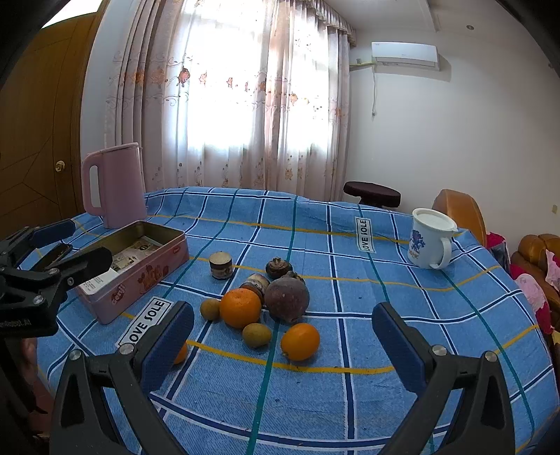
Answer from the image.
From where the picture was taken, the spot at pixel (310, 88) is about 1.63 m away.
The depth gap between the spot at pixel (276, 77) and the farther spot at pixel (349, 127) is 1.00 m.
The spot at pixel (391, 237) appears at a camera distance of 0.43 m.
